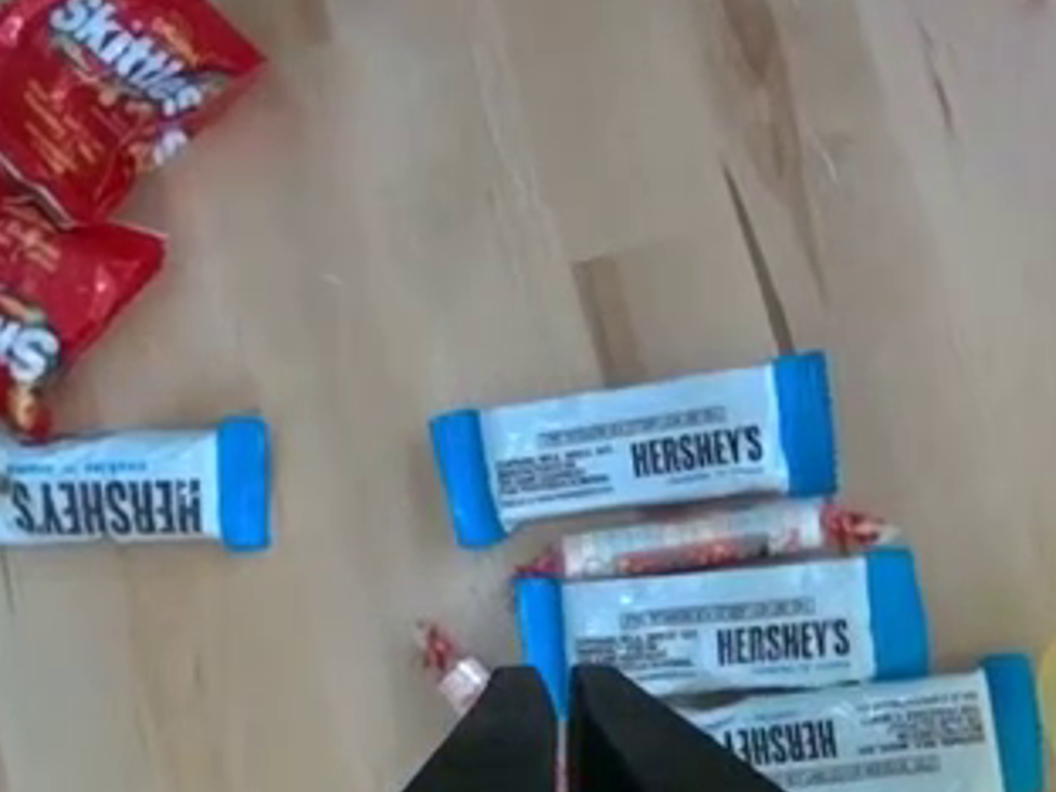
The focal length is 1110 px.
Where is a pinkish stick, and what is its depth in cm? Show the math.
Pixel: (688, 546)
Opposite edges: (534, 559), (878, 521)
Span in the image = sqrt((878 - 534)**2 + (559 - 521)**2) = 346 px
Actual span ~ 8.2 cm
Depth = focal length * actual span / span in the image = 1110 * 8.2 / 346 = 26.3 cm
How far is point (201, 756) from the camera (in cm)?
28.2
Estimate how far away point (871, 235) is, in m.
0.27
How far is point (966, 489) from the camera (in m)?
0.26
